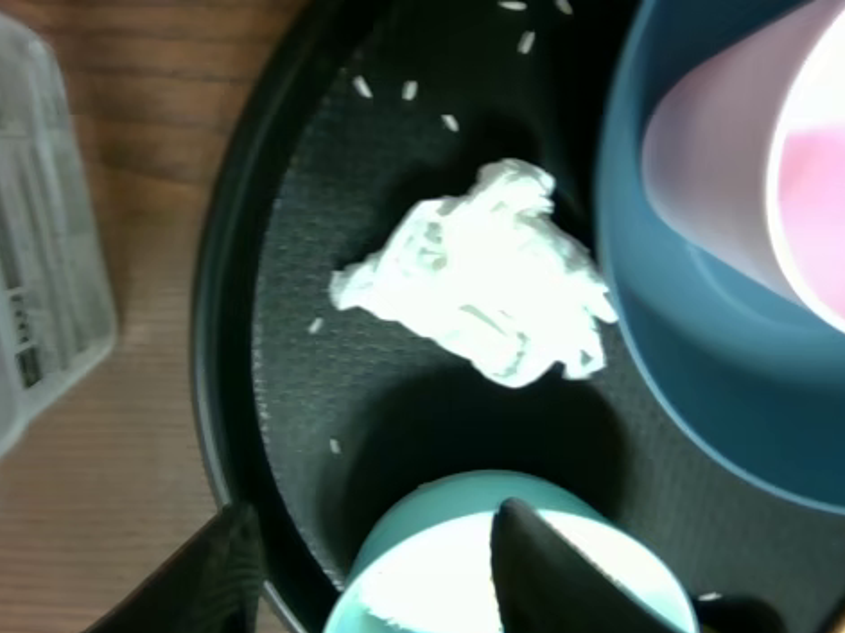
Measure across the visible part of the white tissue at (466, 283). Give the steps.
Physical span ~ 6.7 cm
Edges: (421, 201), (523, 385)
Apparent span = sqrt((523 - 421)**2 + (385 - 201)**2) = 210 px
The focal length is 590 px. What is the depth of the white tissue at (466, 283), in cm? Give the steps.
Depth = focal length * physical span / apparent span = 590 * 6.7 / 210 = 18.8 cm
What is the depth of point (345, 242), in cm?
19.4
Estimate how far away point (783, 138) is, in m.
0.103
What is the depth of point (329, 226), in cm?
19.2
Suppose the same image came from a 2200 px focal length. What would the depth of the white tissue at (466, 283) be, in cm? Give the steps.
Depth = focal length * physical span / apparent span = 2200 * 6.7 / 210 = 70.2 cm
